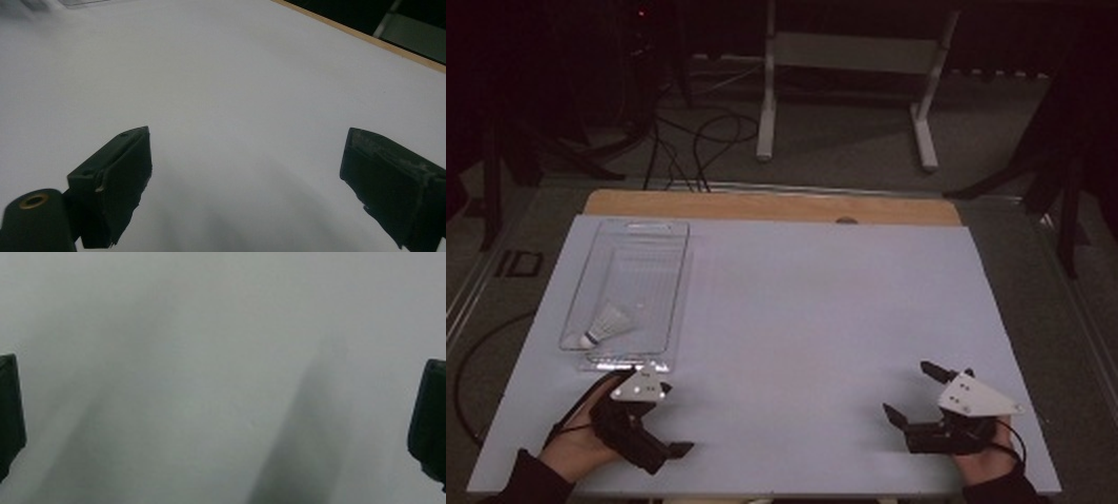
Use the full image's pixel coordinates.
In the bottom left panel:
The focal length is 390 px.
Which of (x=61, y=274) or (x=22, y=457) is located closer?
(x=22, y=457)

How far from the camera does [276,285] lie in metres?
0.149

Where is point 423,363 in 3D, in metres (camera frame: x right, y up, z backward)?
(0.072, 0.006, -0.152)

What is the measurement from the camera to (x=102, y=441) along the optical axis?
11.4cm

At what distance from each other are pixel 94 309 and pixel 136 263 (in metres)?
0.024

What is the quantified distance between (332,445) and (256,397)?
0.028m

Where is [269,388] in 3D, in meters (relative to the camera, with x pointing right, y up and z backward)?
(0.015, -0.003, -0.134)

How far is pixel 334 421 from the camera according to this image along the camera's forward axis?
13.5cm

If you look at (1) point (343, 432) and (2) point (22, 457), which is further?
(1) point (343, 432)

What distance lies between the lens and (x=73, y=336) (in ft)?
0.404

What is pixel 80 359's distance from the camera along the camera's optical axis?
12.1 centimetres

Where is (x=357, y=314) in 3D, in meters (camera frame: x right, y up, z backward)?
(0.050, 0.024, -0.153)

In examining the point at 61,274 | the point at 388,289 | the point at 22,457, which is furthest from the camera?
the point at 388,289

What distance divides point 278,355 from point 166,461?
53mm

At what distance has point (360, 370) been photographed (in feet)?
0.474

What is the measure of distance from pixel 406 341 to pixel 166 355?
91 millimetres

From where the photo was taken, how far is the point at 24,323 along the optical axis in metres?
0.121

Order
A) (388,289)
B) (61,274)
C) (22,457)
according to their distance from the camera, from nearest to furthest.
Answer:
(22,457) → (61,274) → (388,289)

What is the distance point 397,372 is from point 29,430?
12.5 centimetres

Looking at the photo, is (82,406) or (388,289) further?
(388,289)

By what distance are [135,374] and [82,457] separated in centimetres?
3.0

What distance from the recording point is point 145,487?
0.113m

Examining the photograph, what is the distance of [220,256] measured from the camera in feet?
0.486
